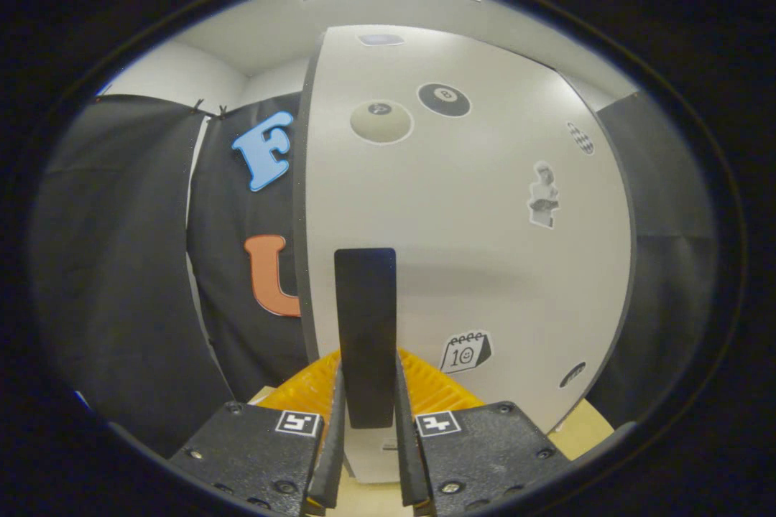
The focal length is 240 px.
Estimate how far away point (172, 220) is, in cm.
77.7
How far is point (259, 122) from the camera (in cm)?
83.3
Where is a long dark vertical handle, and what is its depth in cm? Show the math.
Pixel: (365, 264)
Opposite edges: (339, 339), (395, 337)
Apparent size = sqrt((395 - 339)^2 + (339 - 337)^2) = 56 px
True size ≈ 3.3 cm
Depth = focal length * true size / apparent size = 240 * 3.3 / 56 = 14.1 cm
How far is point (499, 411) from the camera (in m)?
0.066
